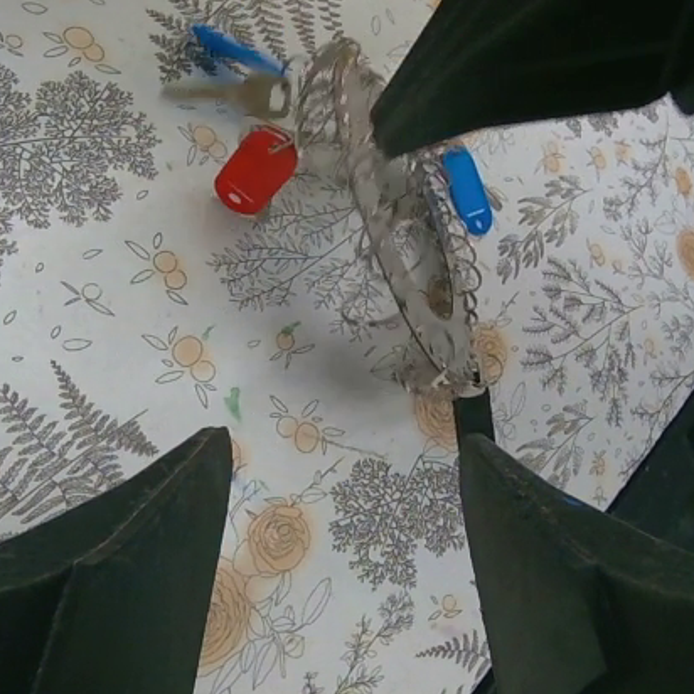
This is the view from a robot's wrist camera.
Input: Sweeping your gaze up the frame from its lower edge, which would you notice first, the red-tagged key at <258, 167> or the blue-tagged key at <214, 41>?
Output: the red-tagged key
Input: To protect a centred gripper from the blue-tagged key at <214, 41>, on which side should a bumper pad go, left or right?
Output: left
